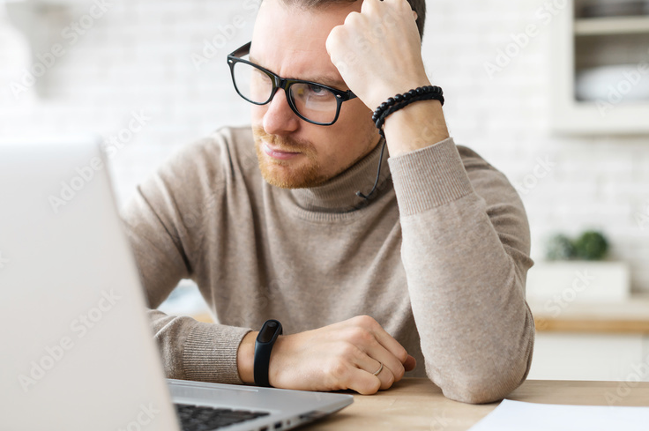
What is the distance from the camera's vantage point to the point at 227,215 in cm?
156

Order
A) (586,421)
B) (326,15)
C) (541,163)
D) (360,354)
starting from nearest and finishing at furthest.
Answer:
1. (586,421)
2. (360,354)
3. (326,15)
4. (541,163)

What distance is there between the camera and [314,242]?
1493 millimetres

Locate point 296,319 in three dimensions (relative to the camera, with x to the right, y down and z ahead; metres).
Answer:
(-0.05, 0.19, 1.49)

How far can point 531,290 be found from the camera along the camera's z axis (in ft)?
9.40

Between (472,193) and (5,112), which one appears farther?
(5,112)

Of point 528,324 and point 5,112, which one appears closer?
point 528,324

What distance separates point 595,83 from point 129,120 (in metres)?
1.80

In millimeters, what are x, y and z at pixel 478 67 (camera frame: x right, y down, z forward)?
(584, -564, 3079)

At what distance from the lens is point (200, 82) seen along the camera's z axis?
3.23 m

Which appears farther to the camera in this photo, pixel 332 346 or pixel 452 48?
pixel 452 48

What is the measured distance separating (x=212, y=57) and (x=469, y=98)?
3.36 feet

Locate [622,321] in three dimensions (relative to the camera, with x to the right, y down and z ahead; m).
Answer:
(0.92, 0.32, 2.53)

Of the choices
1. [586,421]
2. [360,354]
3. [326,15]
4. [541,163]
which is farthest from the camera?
[541,163]

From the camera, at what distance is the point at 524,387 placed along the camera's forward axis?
1.09 metres

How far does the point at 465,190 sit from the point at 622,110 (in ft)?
6.43

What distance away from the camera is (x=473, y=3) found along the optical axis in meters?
3.06

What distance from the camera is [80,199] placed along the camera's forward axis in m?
0.66

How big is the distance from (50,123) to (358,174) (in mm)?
2257

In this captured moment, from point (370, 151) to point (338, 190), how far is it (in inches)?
3.8

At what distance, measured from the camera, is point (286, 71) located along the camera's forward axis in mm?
1294

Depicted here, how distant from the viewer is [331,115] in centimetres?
133

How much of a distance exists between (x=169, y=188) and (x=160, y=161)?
5.91ft
